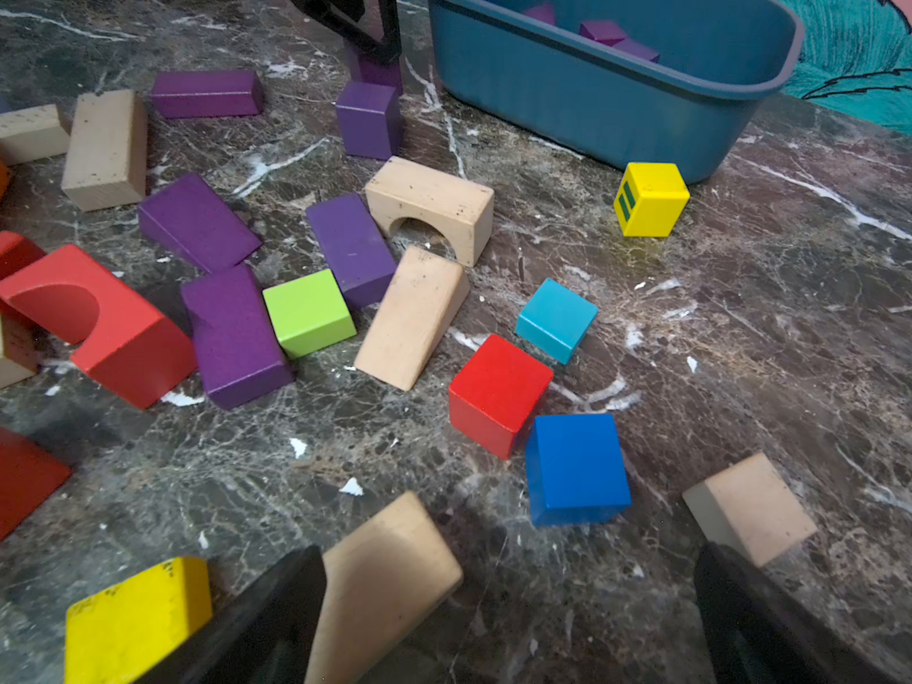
<question>Toward the blue block @ (556, 319), does the storage bin @ (613, 105) need to move up or down in the image?
1. down 2. up</question>
<answer>1</answer>
<question>Which way across the photo must the blue block @ (556, 319) be dragged so that it reaches the green cube @ (309, 312)? Pick right or left.
1. right 2. left</question>
<answer>2</answer>
<question>If the robot picked up the storage bin @ (613, 105), which horizontal direction would it need to carry it to reach the green cube @ (309, 312)?
1. left 2. right</question>
<answer>1</answer>
<question>Ignoring left and right, is the storage bin @ (613, 105) up or down from the green cube @ (309, 312) in the picture?
1. up 2. down</question>
<answer>1</answer>
